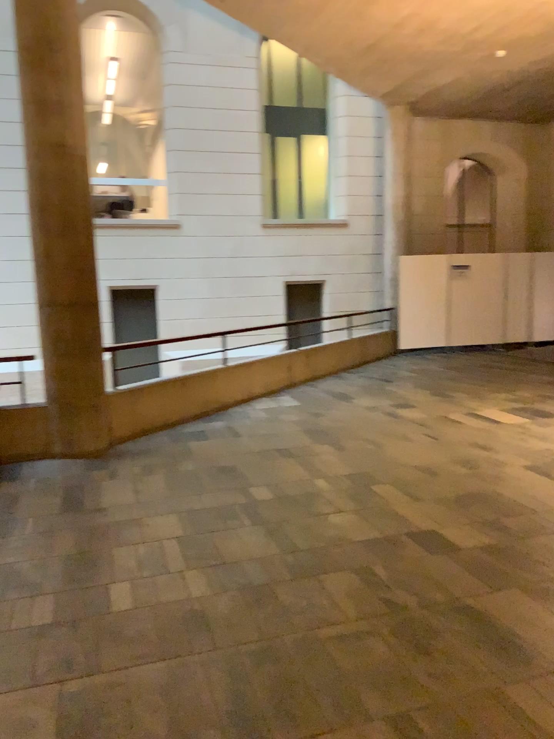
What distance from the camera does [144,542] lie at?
3623 mm

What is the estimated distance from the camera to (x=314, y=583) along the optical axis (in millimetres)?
3082

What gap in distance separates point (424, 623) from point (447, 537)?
951mm

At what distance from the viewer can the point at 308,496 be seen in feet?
14.1

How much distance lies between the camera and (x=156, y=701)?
88.7 inches

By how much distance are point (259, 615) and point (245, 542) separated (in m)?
0.78

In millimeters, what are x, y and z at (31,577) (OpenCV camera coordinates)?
(-1311, 1117, 3244)

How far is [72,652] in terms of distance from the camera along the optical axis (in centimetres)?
257

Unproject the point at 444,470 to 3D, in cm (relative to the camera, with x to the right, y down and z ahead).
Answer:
(129, 80, 474)

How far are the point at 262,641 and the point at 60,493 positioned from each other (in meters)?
2.47

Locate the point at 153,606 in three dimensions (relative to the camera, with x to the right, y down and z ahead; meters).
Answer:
(-0.60, 1.14, 2.91)

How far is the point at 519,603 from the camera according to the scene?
286cm

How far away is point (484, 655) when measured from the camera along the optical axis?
8.12ft

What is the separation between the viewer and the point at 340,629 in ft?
8.79

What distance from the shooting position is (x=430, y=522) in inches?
149
